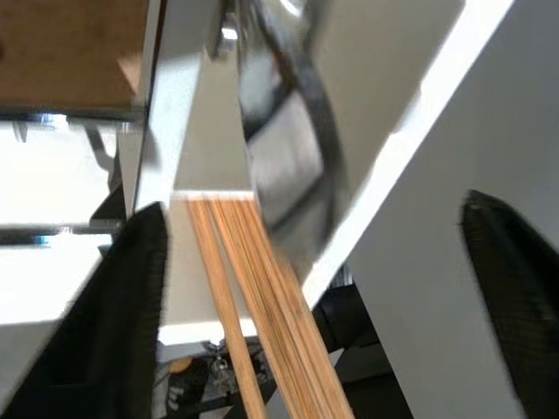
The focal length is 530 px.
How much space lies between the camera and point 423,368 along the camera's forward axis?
9.68 inches

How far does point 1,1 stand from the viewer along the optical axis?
12.0 centimetres

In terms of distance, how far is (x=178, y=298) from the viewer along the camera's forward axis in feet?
0.72

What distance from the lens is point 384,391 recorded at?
43.1 centimetres

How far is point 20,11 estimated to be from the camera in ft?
0.40
